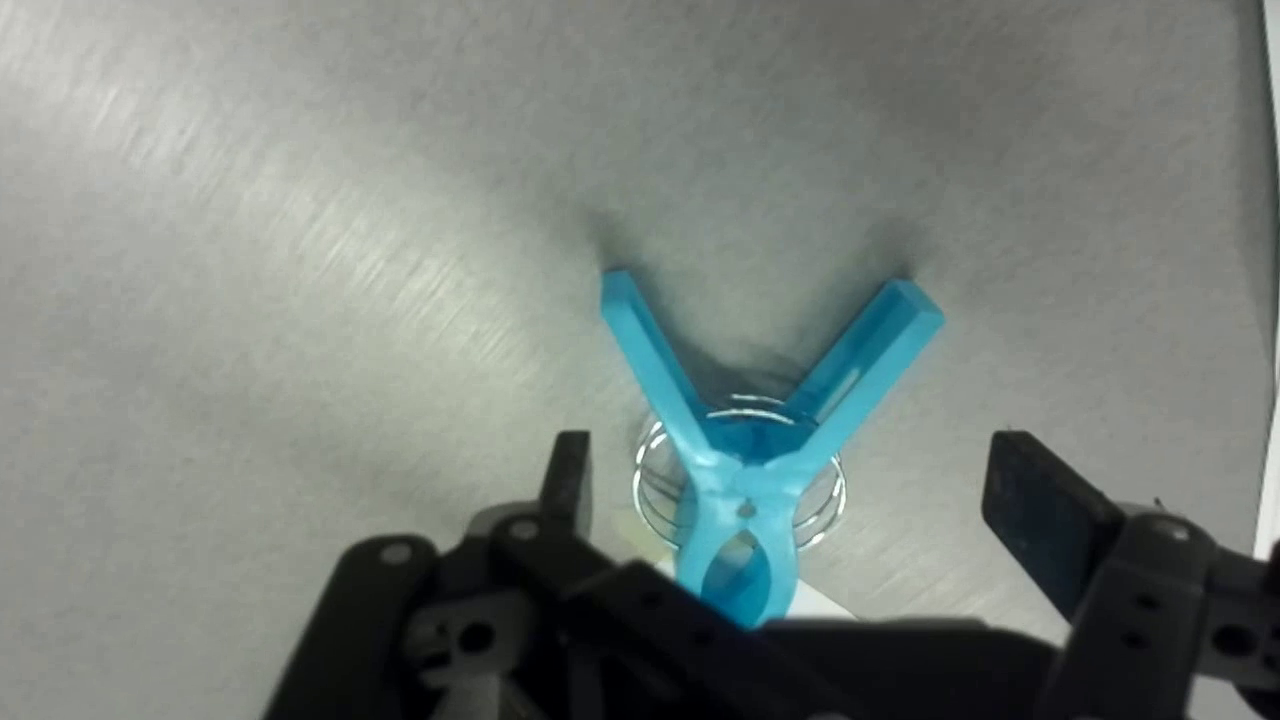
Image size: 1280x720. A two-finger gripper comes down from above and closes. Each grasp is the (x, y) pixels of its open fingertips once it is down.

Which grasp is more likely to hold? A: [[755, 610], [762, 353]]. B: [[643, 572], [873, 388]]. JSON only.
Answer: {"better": "A", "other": "finger_hits_object"}

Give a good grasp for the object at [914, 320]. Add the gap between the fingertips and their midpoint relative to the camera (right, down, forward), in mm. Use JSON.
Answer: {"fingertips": [[582, 441], [905, 455]], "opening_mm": 87, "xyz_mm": [27, 23, 195]}

